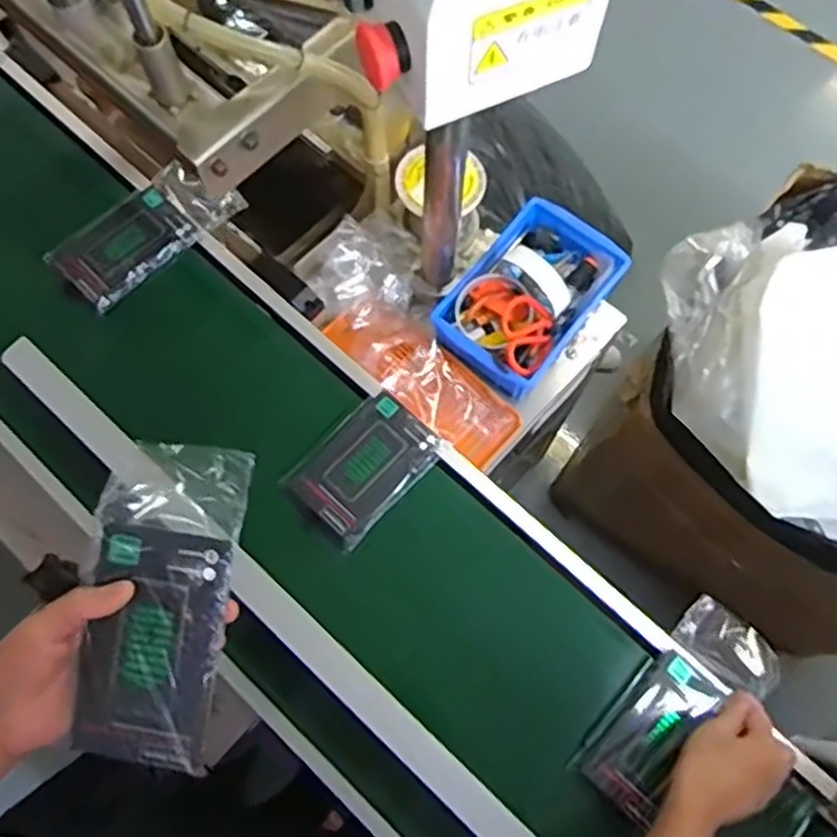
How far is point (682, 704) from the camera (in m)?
0.636
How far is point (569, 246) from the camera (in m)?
0.821
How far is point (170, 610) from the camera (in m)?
0.439
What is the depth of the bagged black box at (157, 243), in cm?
81.8
